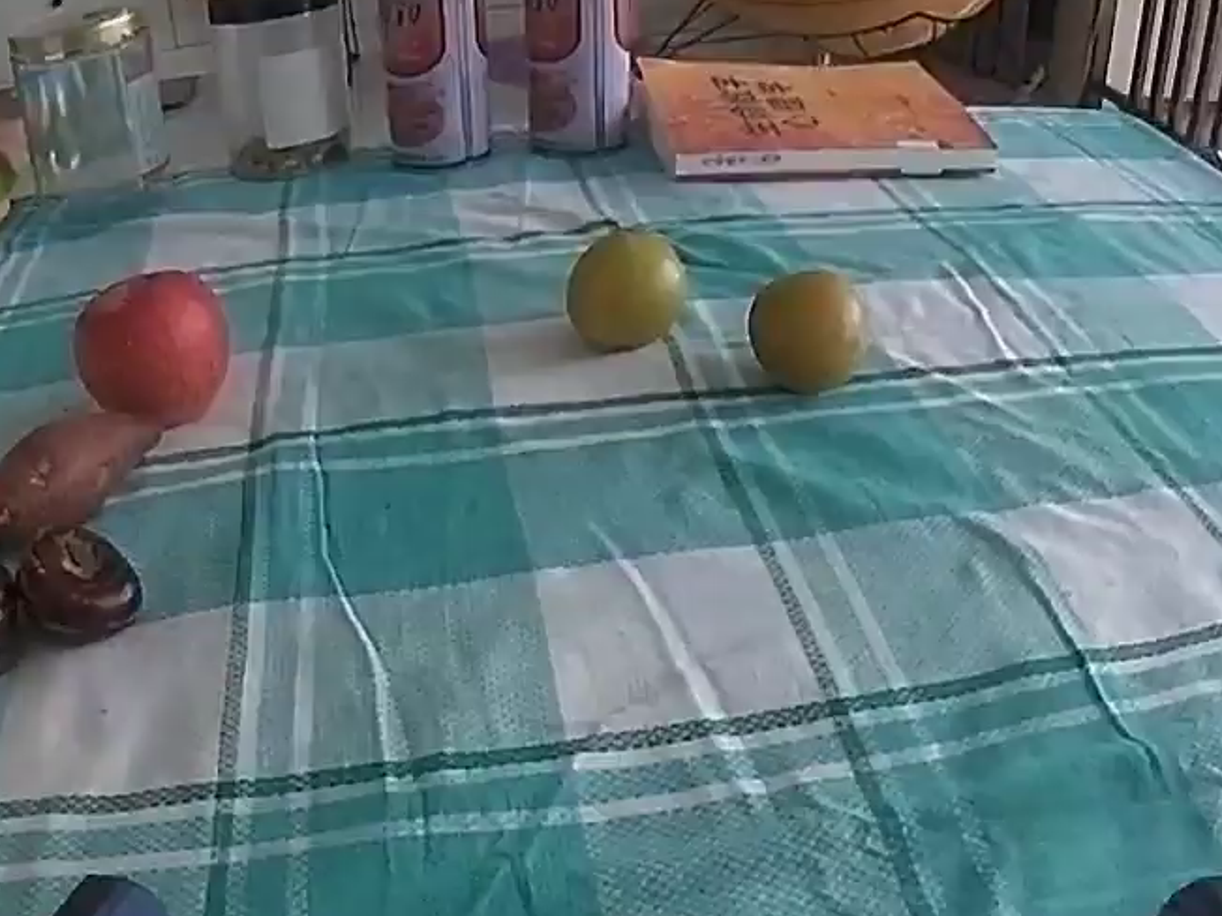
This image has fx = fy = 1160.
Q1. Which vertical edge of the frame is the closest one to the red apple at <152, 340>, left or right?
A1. left

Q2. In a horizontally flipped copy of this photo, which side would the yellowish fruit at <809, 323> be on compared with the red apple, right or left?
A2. left

